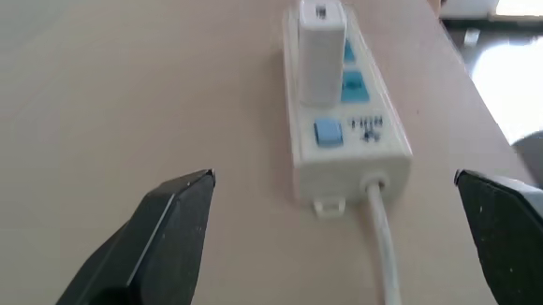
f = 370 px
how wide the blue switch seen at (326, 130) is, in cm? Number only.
1.3
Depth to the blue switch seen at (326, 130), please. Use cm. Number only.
17.7
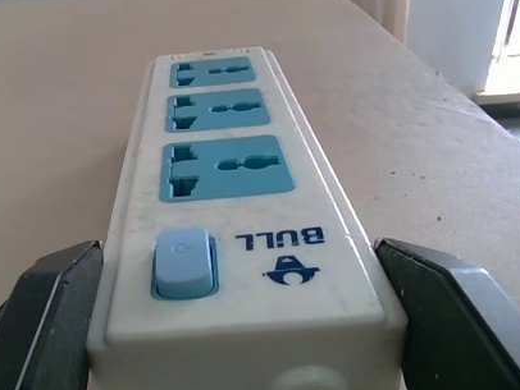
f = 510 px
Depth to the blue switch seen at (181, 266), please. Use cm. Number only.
9.5
